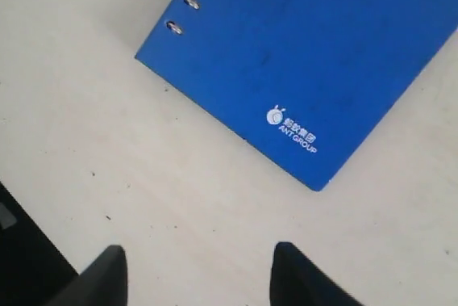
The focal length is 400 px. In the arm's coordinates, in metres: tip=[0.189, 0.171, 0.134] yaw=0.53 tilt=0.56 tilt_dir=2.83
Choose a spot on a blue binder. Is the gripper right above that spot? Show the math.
Blue binder: pixel (301, 69)
Where the gripper would land: (280, 227)
Error right in the image: about 0.014 m
Error up in the image: about 0.097 m
Image right, in the arm's axes = (cos(yaw), sin(yaw)) = (cos(0.53), sin(0.53)) = (0.863, 0.506)
Image up, in the arm's axes = (-sin(yaw), cos(yaw)) = (-0.506, 0.863)
Move = error right * image right + error up * image up = 0.014 * (0.863, 0.506) + 0.097 * (-0.506, 0.863) = (-0.037, 0.091) m
New position = tip + move = (0.189, 0.171) + (-0.037, 0.091) = (0.152, 0.262) m
Distance to move = sqrt((-0.037)^2 + 0.091^2) = 0.098 m
Lined up (within 0.02 m)? 0.098 >= 0.02, so no
